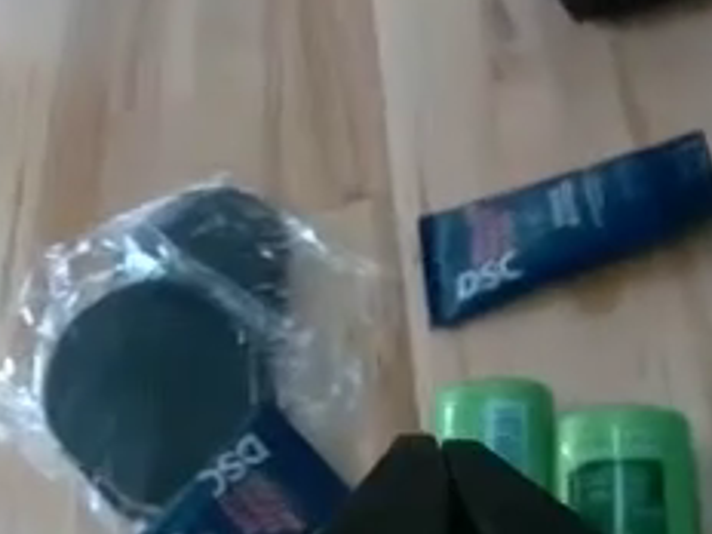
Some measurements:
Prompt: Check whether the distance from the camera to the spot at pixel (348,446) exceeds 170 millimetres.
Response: Yes.

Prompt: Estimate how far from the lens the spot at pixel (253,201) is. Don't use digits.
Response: Three hundred ninety-nine millimetres.

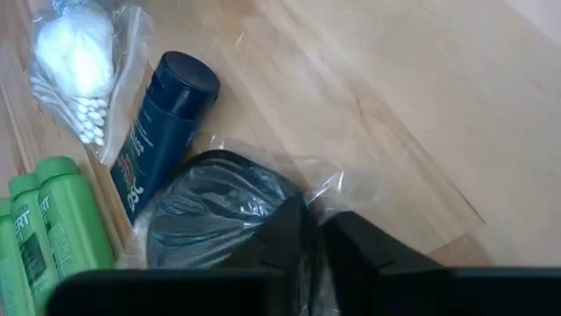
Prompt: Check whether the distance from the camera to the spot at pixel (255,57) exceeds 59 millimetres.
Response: Yes.

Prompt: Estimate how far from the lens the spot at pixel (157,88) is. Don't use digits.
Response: One hundred twenty-nine millimetres.

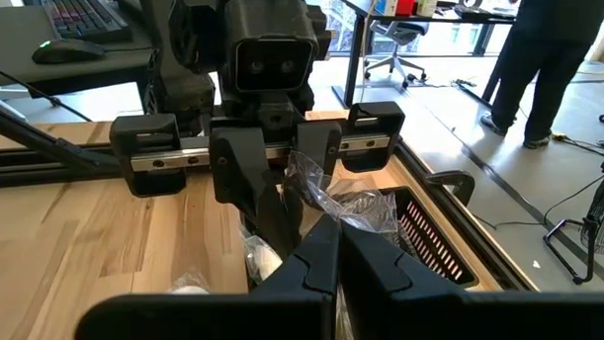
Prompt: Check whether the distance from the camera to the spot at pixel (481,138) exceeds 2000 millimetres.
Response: Yes.

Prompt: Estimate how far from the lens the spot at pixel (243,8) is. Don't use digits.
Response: One hundred seventy-three millimetres.

